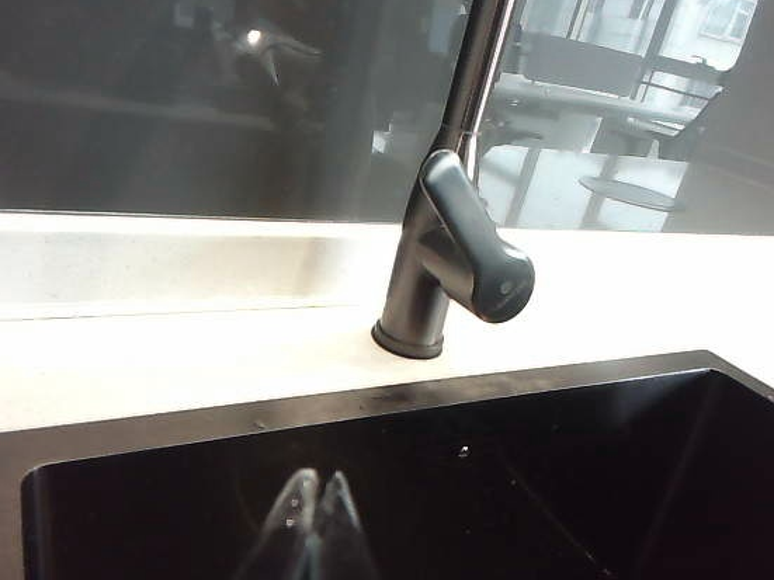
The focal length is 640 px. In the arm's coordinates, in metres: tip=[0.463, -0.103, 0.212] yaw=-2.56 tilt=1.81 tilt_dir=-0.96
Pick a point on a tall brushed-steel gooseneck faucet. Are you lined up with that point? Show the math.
Tall brushed-steel gooseneck faucet: at (462, 201)
Where the gripper would land, going straight down: below the picture
Offset right in the picture ≈ 0.045 m
Offset up in the picture ≈ 0.207 m
Picture right, in the arm's axes = (cos(yaw), sin(yaw)) = (cos(-2.56), sin(-2.56)) = (-0.836, -0.549)
Picture up, in the arm's axes = (-sin(yaw), cos(yaw)) = (0.549, -0.836)
Move = offset right × picture right + offset up × picture up = 0.045 × (-0.836, -0.549) + 0.207 × (0.549, -0.836) = (0.076, -0.198) m
Goal = tip + move = (0.463, -0.103) + (0.076, -0.198) = (0.539, -0.301) m
Length of the move = √(0.076² + (-0.198)²) = 0.212 m
Lined up (within 0.02 m)? 0.212 ≥ 0.02, so no
